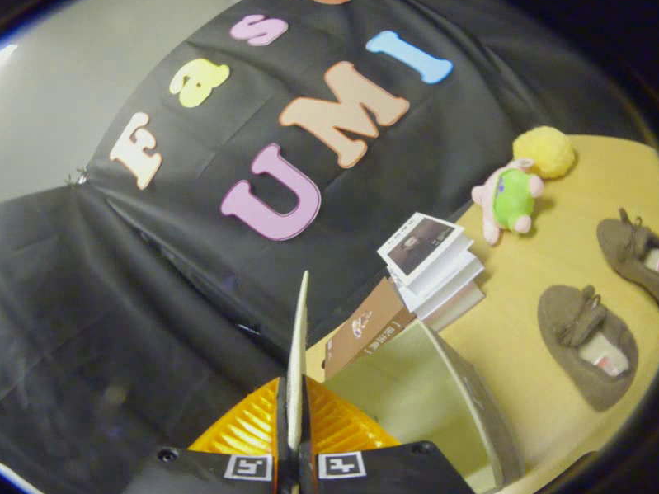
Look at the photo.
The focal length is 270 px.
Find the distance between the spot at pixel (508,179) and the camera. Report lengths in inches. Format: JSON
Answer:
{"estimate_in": 18.4}
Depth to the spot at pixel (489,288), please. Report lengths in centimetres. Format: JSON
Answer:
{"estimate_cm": 45.7}
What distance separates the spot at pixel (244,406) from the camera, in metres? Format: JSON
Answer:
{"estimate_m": 0.089}
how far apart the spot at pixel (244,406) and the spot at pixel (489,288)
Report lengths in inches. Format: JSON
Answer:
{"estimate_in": 19.9}
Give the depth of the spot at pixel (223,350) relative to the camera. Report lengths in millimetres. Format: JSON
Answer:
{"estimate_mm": 786}
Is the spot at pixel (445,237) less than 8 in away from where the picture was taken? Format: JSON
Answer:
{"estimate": false}
